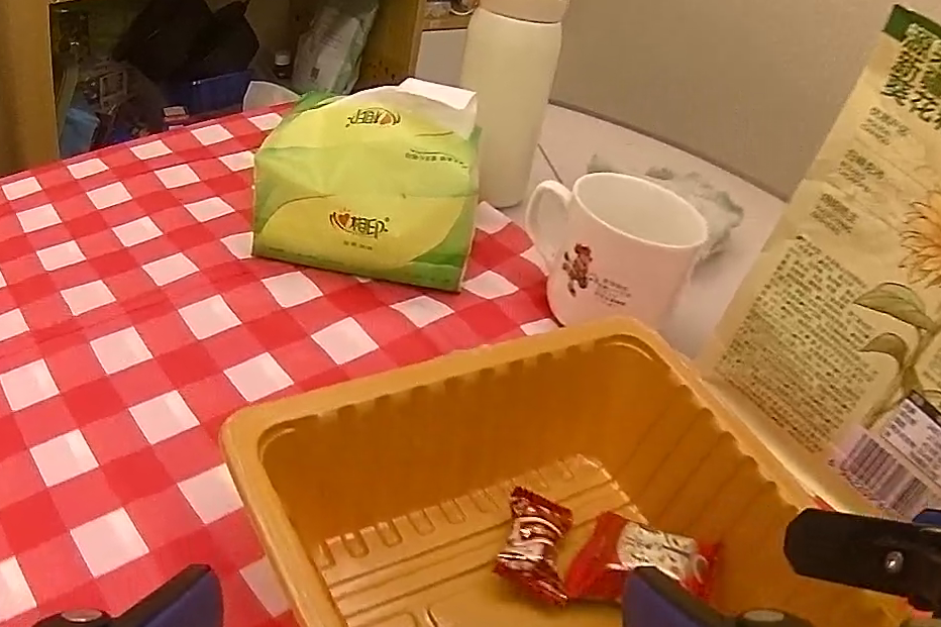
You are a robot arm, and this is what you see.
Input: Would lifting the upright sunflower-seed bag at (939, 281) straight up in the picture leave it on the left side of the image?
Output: no
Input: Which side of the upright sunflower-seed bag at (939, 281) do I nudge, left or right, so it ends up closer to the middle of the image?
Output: right
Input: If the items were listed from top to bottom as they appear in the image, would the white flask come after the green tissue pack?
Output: no
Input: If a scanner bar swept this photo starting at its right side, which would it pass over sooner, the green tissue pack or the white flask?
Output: the white flask
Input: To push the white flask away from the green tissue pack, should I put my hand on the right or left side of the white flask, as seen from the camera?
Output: left
